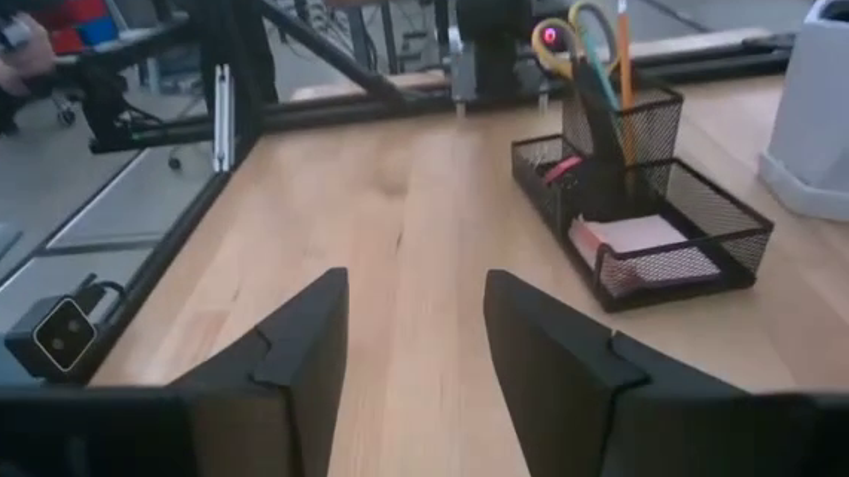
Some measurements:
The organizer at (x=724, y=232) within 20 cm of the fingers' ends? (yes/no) No.
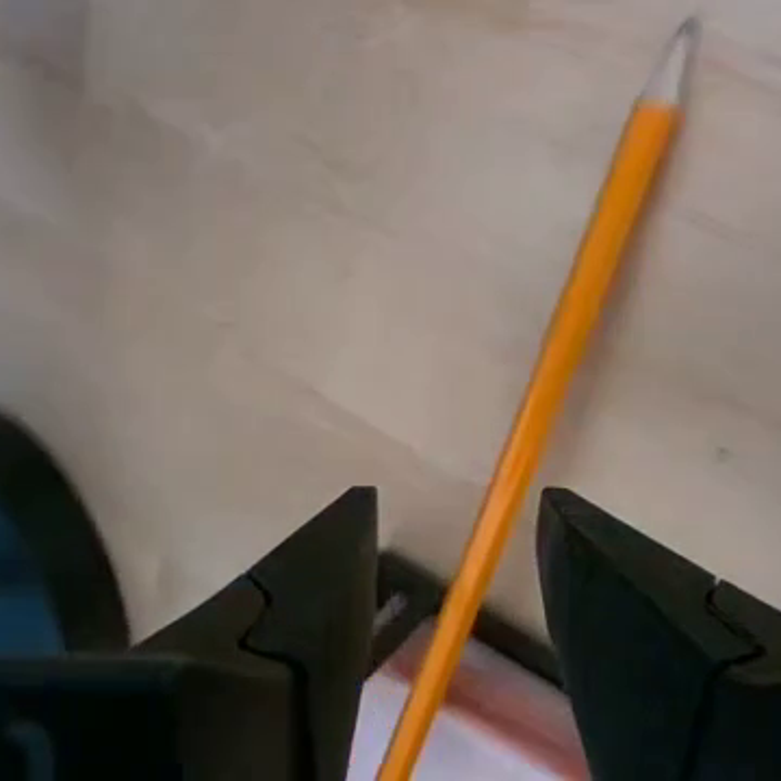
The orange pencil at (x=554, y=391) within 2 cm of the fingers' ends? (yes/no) No.
